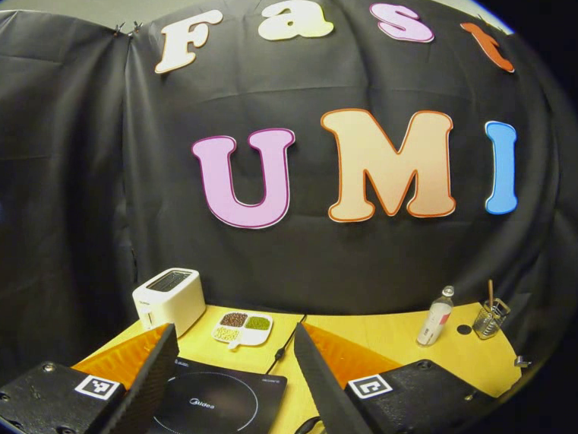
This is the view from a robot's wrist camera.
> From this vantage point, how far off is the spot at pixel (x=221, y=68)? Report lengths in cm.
55.5
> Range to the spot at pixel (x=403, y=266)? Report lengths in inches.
23.1
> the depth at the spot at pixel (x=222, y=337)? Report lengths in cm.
50.9
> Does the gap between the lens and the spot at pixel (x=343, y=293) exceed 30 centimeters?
Yes
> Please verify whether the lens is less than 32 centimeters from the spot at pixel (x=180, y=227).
No
